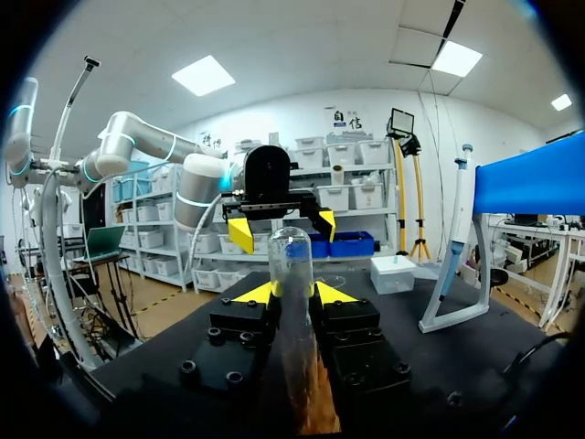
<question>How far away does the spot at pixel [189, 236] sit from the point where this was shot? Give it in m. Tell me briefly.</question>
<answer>From the viewpoint of this photo, the spot at pixel [189, 236] is 2.09 metres away.</answer>
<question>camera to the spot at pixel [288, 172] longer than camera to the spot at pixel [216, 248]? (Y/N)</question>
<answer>N</answer>
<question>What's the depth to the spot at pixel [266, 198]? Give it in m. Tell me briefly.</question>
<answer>In this image, the depth of the spot at pixel [266, 198] is roughly 0.28 metres.</answer>
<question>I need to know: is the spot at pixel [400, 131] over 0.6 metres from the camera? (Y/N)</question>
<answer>Y</answer>
